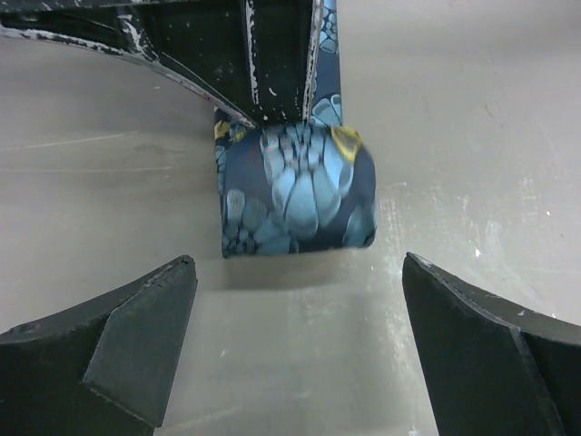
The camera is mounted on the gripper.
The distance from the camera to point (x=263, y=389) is 16.2 centimeters.
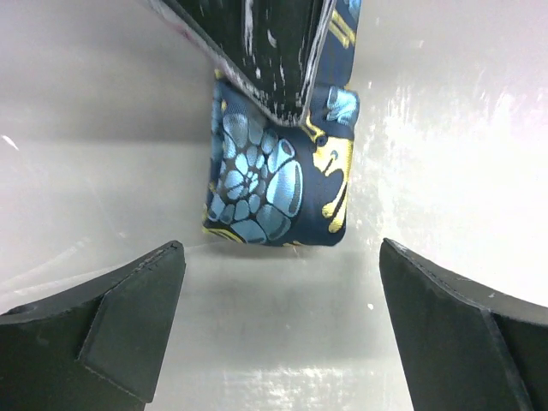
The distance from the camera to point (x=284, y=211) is 13.8 centimeters.
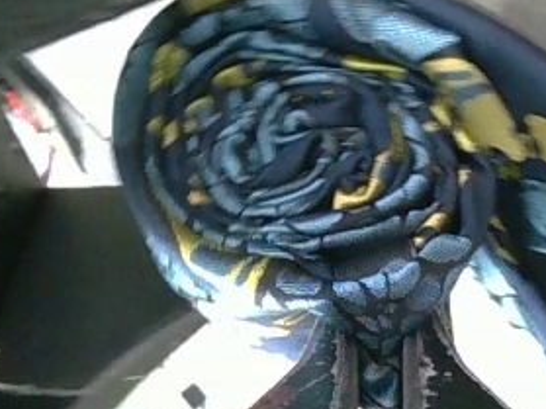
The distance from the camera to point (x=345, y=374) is 10.4 centimeters.
